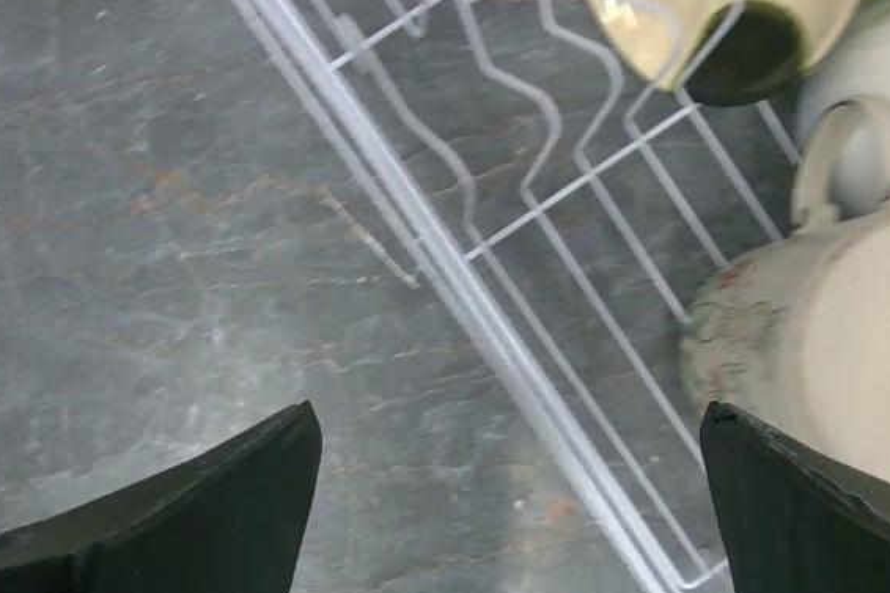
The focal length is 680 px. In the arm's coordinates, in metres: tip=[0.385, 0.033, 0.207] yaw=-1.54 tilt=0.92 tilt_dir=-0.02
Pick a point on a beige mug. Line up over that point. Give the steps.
Beige mug: pixel (884, 331)
Going straight down, the gripper lands at: (492, 387)
Offset right in the picture ≈ 0.120 m
Offset up in the picture ≈ 0.022 m
Picture right, in the arm's axes = (cos(yaw), sin(yaw)) = (cos(-1.54), sin(-1.54)) = (0.031, -1.000)
Picture up, in the arm's axes = (-sin(yaw), cos(yaw)) = (1.000, 0.031)
Move = offset right × picture right + offset up × picture up = 0.120 × (0.031, -1.000) + 0.022 × (1.000, 0.031) = (0.026, -0.119) m
New position = tip + move = (0.385, 0.033) + (0.026, -0.119) = (0.411, -0.086) m
Length of the move = √(0.026² + (-0.119)²) = 0.122 m
Lined up before the move (within 0.02 m)? 0.122 ≥ 0.02, so no
